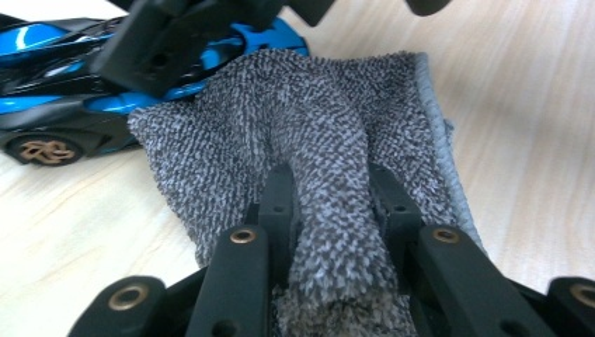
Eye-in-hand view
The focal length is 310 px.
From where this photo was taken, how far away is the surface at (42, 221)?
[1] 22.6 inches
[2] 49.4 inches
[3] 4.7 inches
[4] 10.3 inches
[3]
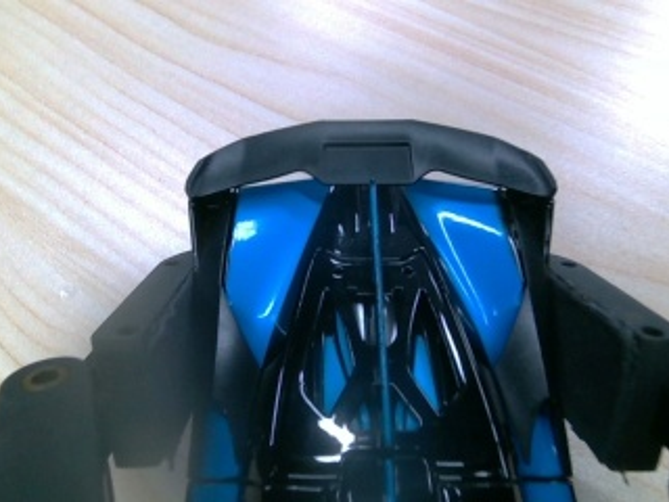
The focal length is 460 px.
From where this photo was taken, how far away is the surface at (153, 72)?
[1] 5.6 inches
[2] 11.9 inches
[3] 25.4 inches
[1]
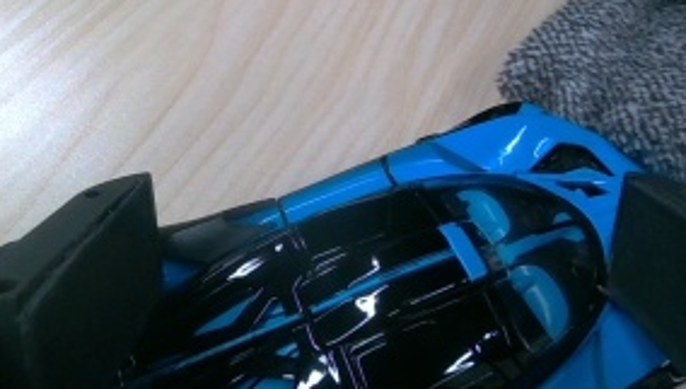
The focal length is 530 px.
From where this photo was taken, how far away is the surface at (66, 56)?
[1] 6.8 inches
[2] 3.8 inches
[1]
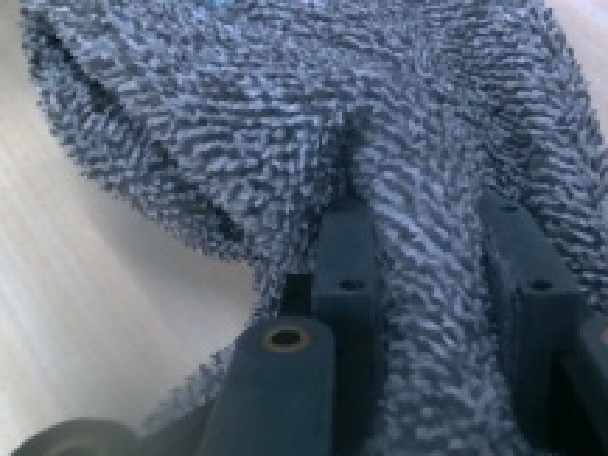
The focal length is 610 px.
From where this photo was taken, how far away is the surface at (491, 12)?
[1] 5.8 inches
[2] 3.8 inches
[2]
